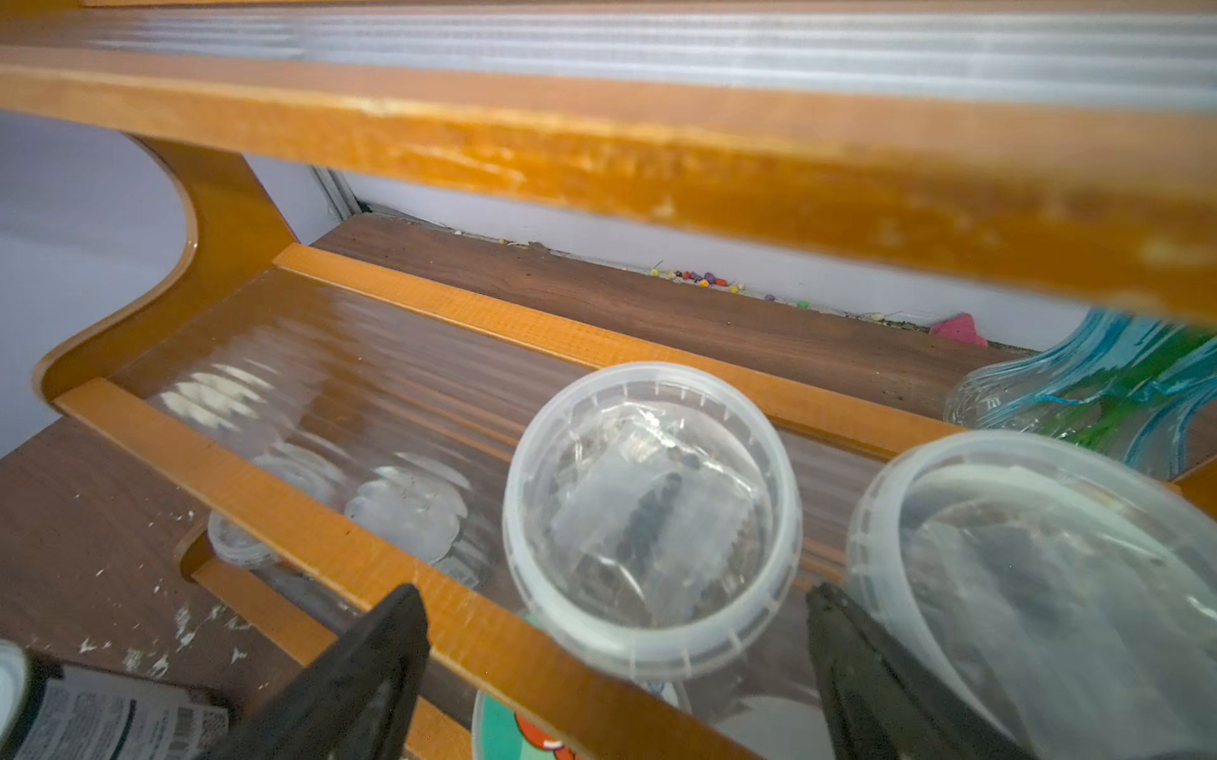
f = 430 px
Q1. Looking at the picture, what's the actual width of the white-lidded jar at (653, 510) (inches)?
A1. 2.5 inches

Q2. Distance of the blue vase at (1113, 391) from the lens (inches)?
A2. 8.8 inches

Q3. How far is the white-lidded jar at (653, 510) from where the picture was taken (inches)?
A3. 3.8 inches

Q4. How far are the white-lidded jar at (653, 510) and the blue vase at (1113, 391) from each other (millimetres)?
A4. 286 millimetres

